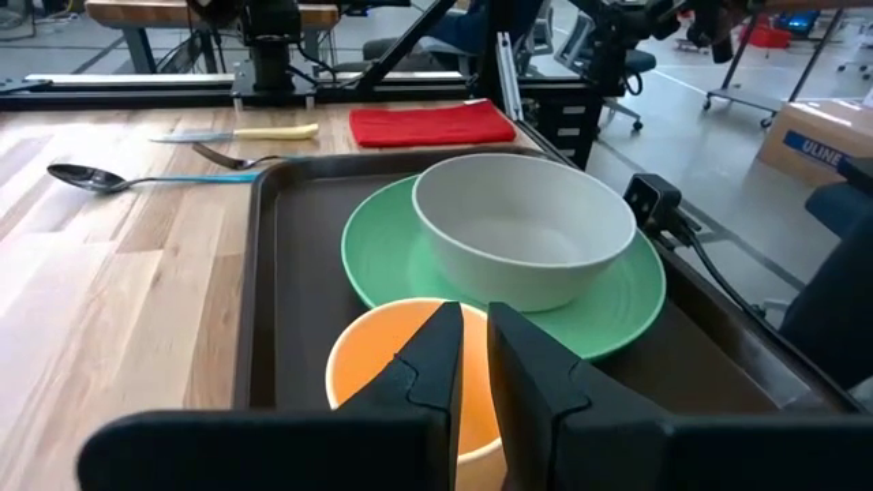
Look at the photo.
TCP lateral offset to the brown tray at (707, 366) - right by 7.2 inches
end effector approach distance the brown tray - 6.8 inches
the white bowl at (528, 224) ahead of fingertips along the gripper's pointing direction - 12.3 inches
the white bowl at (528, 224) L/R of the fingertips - right
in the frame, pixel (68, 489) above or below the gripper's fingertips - below
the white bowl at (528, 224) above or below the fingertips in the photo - above
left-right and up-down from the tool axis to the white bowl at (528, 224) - right by 2.9 inches; down by 2.7 inches
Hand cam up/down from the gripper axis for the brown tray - down
